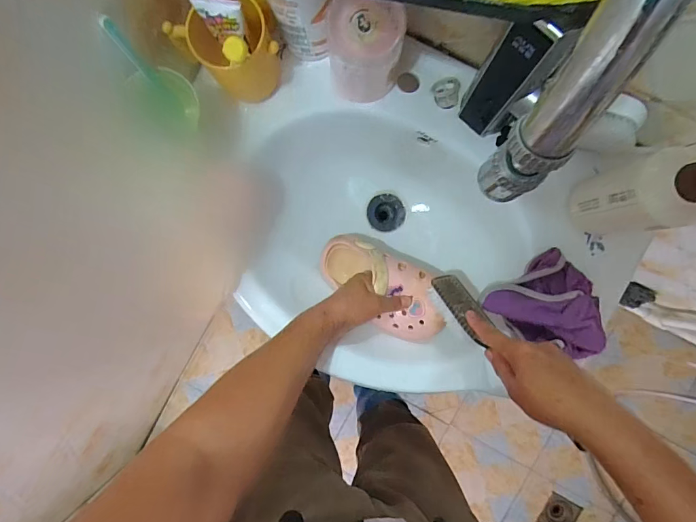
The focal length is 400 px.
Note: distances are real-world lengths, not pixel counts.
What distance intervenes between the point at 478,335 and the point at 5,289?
54.0 centimetres

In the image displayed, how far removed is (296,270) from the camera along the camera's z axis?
602 millimetres

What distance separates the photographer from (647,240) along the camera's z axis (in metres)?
0.489

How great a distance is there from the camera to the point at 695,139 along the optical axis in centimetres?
44.0

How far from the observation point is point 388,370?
0.523 meters

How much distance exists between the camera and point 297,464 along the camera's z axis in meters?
0.563

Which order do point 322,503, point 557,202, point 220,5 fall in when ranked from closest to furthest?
point 220,5 < point 322,503 < point 557,202

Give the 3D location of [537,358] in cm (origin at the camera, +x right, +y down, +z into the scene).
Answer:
(17.5, 9.1, 37.6)

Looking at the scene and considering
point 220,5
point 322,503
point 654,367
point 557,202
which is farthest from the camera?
point 654,367

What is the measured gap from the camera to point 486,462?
1.288m

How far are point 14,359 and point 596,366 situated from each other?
1503mm

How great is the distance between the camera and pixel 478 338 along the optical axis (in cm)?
45.1

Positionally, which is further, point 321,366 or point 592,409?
point 321,366

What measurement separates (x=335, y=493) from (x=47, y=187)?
0.523 m

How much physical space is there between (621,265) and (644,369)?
106.9 cm

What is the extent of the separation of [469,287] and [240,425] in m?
0.381

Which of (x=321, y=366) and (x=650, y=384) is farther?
(x=650, y=384)

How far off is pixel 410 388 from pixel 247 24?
1.543ft

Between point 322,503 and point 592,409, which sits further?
point 322,503

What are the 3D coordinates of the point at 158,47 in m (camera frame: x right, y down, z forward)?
(-0.206, -0.230, 0.422)

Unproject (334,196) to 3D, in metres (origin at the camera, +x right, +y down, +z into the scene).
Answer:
(-0.023, -0.100, 0.622)

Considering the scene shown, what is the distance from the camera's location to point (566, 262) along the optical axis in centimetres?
48.8

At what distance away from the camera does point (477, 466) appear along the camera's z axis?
1286mm
